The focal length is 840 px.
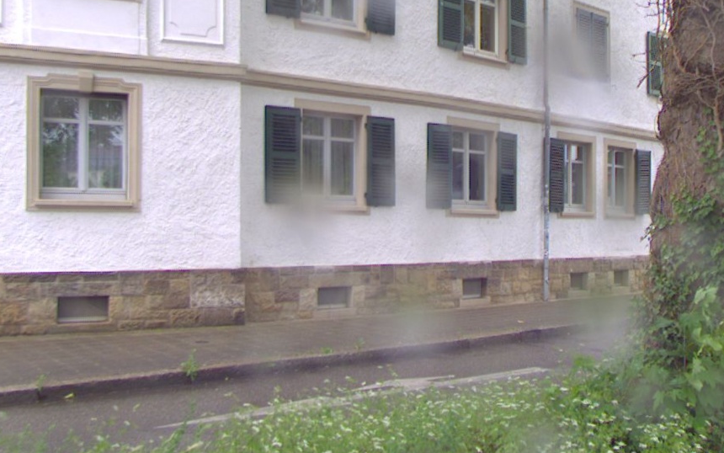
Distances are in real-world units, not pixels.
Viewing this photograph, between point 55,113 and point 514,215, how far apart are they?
8.96 metres

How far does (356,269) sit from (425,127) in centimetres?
293

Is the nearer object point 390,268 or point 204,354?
point 204,354

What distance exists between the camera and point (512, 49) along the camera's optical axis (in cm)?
1679

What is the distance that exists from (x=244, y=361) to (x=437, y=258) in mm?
6513

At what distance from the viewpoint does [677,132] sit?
16.3 ft

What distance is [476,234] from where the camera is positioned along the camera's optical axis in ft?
53.3

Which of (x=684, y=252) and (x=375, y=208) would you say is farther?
(x=375, y=208)

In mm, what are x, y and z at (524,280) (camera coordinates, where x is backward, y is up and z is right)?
(-17086, -1069, 3351)

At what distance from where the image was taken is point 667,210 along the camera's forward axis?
4940mm

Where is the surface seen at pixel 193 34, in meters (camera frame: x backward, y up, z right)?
(-12.66, 2.77, -2.52)

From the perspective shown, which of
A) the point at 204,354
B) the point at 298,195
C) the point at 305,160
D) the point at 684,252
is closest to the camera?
the point at 684,252

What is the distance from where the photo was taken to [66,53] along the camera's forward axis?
11.9 meters

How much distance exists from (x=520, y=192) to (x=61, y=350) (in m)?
9.93

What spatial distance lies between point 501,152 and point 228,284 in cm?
652

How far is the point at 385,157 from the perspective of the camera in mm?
14719

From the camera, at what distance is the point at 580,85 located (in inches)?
725

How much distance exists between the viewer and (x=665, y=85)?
5.03 meters

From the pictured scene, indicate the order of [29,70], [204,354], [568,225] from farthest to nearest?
[568,225]
[29,70]
[204,354]

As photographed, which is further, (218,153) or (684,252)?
(218,153)

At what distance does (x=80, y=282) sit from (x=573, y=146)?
1126 cm

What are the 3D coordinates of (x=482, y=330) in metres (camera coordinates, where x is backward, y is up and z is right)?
(-12.28, -1.47, 1.79)

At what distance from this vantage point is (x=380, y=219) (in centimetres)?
1470
